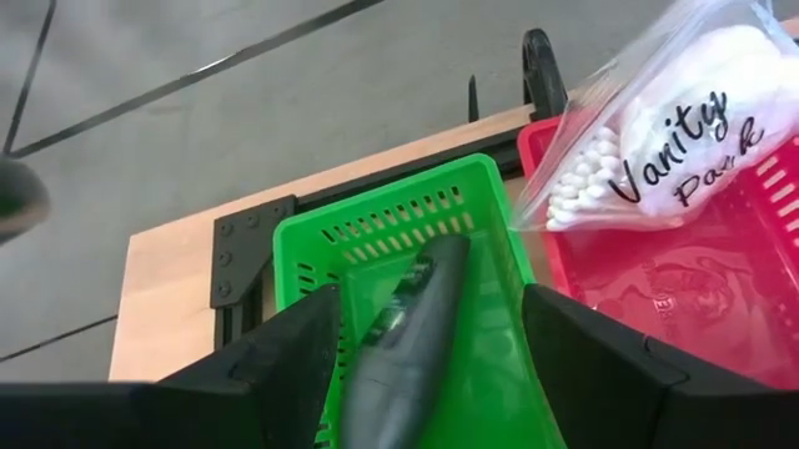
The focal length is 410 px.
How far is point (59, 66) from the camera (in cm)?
246.8
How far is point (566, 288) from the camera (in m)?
0.148
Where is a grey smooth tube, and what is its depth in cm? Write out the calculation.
Location: (406, 337)
Endpoints: (369, 332), (448, 355)
Size in pixels = sqrt((448 - 369)^2 + (355 - 332)^2) = 82 px
Physical size: about 3.8 cm
Depth = focal length * physical size / size in pixels = 410 * 3.8 / 82 = 19.0 cm
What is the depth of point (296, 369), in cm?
7.1
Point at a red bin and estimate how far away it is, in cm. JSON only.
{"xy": [699, 275], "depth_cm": 18.3}
